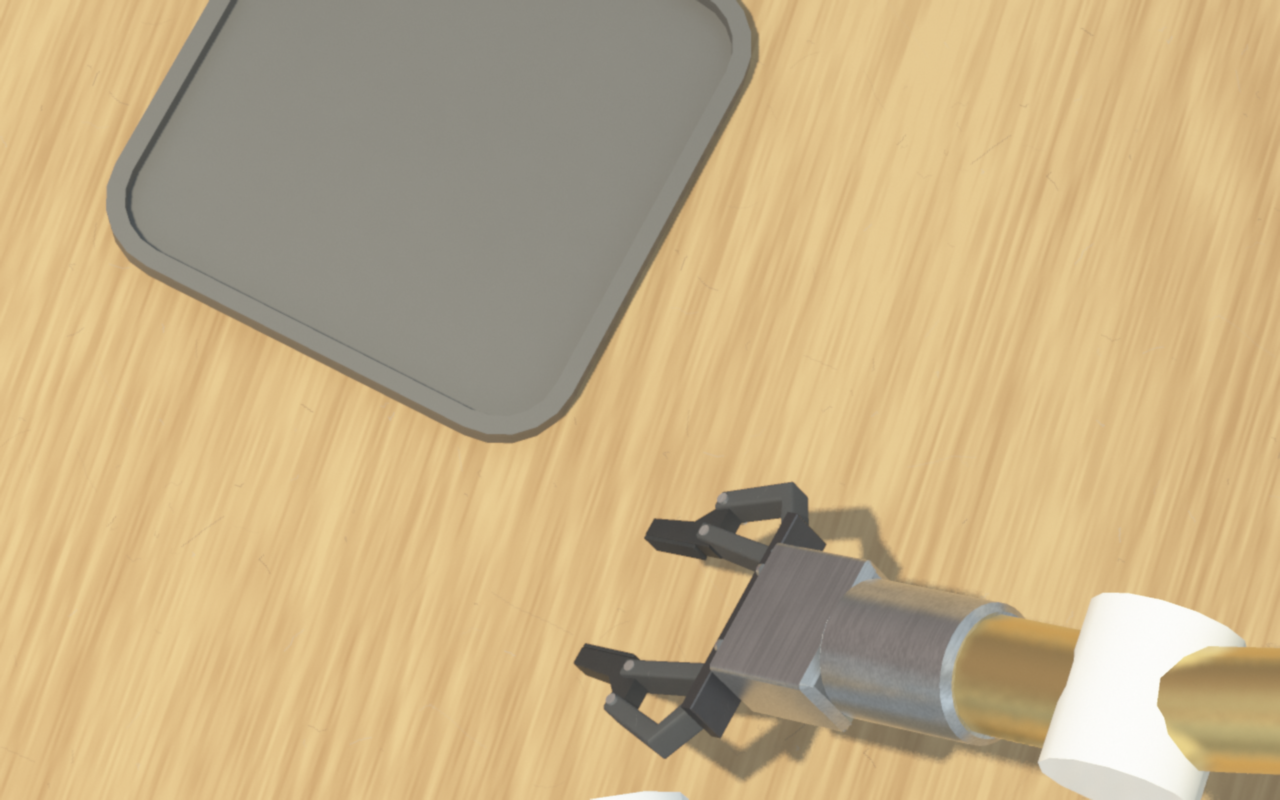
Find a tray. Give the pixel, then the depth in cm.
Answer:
(429, 183), 213.6 cm

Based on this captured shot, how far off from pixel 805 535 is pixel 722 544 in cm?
3.5

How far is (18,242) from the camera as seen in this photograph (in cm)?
212.8

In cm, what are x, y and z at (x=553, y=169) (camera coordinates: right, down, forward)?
(-3.6, -9.5, 213.8)

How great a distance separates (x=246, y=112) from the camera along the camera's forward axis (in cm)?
214.2

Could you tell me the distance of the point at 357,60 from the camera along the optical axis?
2150 millimetres

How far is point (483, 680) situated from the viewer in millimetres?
2082

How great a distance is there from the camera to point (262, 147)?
2.138m

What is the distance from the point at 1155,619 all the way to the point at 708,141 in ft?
1.336

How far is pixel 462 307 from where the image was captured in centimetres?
212.1

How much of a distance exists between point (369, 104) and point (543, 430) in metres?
0.157

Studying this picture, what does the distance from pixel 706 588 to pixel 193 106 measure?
294 millimetres

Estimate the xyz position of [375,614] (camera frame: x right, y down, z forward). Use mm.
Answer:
(-107, 87, 2088)

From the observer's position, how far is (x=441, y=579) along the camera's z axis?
82.40 inches

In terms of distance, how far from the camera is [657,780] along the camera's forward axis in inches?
81.58

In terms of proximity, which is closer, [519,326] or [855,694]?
[855,694]

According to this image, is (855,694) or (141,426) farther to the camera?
(141,426)
